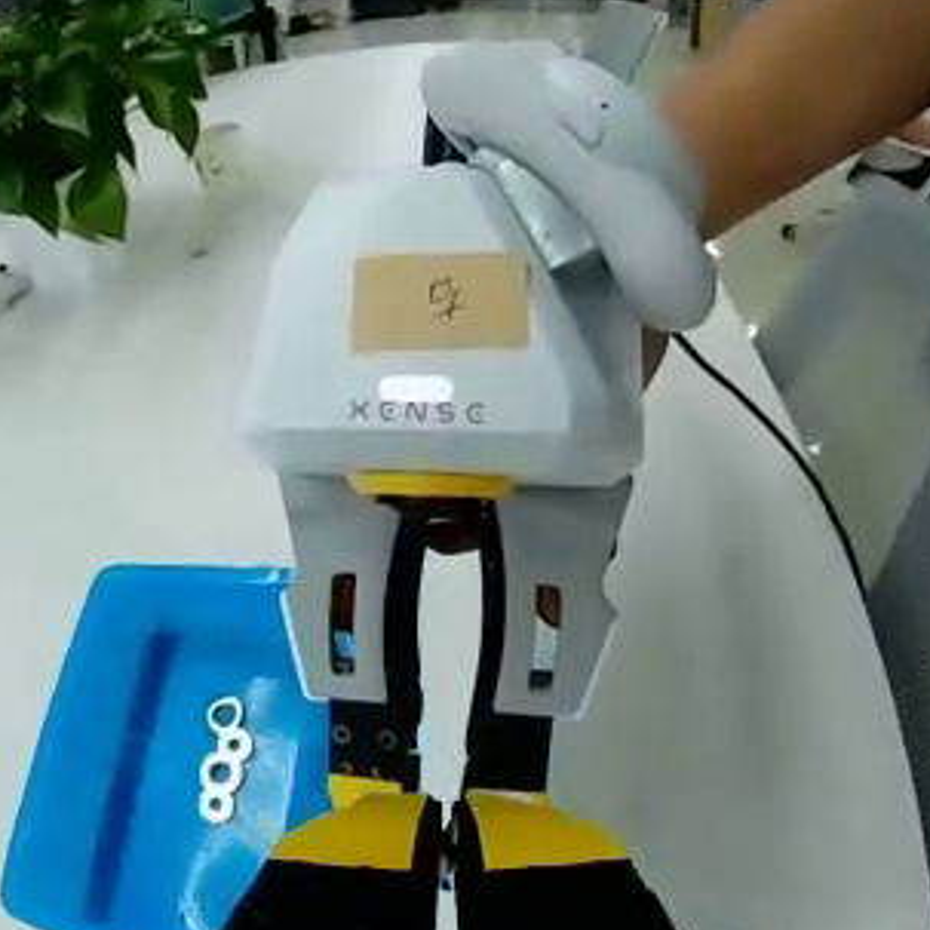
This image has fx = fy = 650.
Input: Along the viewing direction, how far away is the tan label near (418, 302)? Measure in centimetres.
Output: 9.1
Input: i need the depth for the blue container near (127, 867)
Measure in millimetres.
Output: 225
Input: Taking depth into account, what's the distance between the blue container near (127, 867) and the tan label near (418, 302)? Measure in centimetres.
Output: 26.7
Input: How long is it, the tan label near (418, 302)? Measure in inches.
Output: 1.0
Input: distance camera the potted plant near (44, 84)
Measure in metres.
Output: 0.365
